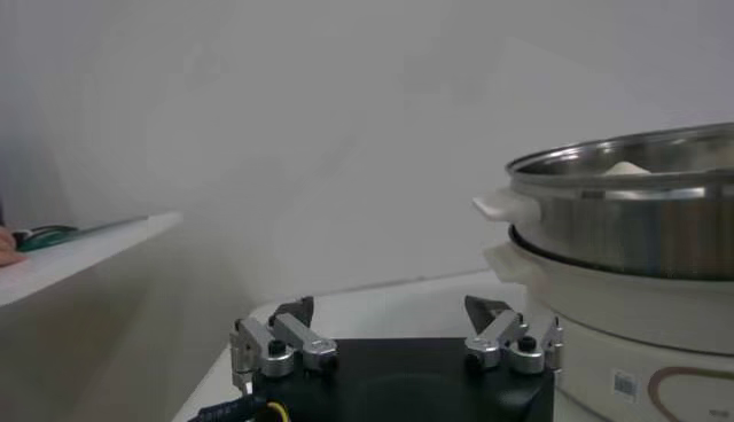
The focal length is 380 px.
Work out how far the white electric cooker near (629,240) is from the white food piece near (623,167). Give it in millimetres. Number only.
184
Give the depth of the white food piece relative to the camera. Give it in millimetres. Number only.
406
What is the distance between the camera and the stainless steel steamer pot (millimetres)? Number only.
244
